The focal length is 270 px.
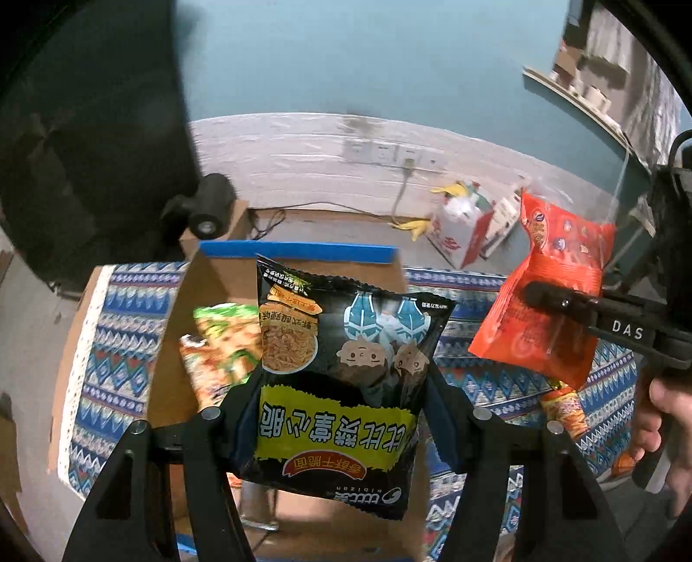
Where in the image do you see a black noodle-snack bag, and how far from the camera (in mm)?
(347, 372), 88 mm

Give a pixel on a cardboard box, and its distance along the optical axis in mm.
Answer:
(229, 279), 319 mm

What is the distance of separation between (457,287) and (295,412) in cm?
35.6

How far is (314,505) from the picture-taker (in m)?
0.206

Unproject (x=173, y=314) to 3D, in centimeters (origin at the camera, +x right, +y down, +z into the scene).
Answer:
(-16.7, 3.1, 21.9)

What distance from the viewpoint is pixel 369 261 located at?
286 millimetres

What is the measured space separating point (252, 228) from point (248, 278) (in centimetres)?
68.8

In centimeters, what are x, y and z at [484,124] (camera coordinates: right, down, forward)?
(44.2, -50.8, 66.4)

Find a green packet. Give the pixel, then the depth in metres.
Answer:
(225, 342), 0.186 metres

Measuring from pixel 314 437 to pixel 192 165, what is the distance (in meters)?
0.919

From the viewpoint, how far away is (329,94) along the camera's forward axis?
2.049 feet

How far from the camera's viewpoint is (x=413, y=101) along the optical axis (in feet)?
2.084

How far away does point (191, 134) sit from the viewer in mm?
669

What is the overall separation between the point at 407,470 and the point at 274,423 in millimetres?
57

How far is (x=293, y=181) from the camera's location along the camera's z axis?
87.1cm

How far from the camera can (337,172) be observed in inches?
33.30

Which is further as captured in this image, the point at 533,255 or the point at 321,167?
the point at 321,167

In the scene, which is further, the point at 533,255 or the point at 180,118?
the point at 180,118

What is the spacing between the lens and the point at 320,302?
95 mm

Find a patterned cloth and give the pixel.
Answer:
[116,346]

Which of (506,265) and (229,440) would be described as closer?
(229,440)
